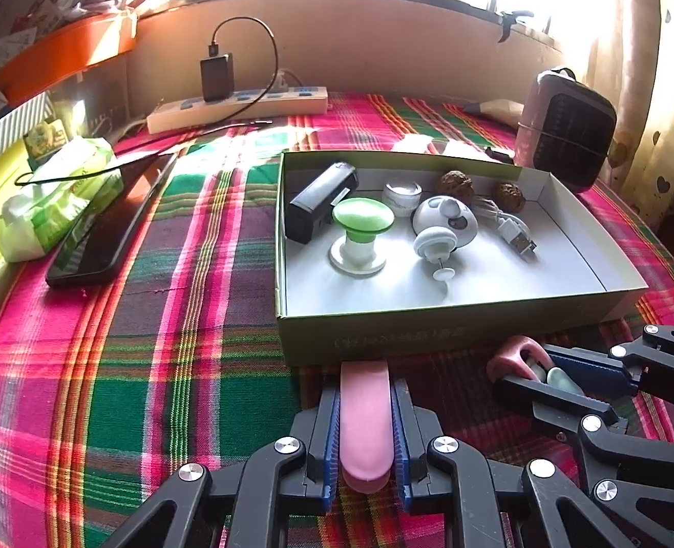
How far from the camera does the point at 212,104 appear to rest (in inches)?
13.84

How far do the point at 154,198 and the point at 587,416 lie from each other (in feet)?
1.005

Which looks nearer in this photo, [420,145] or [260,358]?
[260,358]

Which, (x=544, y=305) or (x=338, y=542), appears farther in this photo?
(x=544, y=305)

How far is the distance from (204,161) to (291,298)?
20.0cm

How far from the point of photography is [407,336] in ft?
0.413

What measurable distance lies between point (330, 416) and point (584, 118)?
0.359 meters

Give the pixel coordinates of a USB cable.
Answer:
[515,235]

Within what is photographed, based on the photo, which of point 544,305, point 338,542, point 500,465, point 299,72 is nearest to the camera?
point 500,465

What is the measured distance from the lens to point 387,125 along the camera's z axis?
0.365 m

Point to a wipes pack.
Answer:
[57, 202]

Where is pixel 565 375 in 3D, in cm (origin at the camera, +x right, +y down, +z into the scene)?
(9.5, 4.1, 10.2)

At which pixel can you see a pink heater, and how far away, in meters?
(564,130), 0.240 meters

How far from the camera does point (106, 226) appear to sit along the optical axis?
0.202m

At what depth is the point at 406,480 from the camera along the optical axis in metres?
0.064

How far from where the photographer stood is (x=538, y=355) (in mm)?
111

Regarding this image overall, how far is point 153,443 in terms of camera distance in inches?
4.16

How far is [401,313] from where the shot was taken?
114 mm

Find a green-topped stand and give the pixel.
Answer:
[363,219]

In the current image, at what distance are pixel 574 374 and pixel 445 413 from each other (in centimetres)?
6.1

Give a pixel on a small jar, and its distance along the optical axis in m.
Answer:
[401, 196], 0.205 m

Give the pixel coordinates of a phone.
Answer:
(108, 227)

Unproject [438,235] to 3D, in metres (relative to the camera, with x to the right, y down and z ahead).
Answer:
(0.055, -0.022, 0.167)
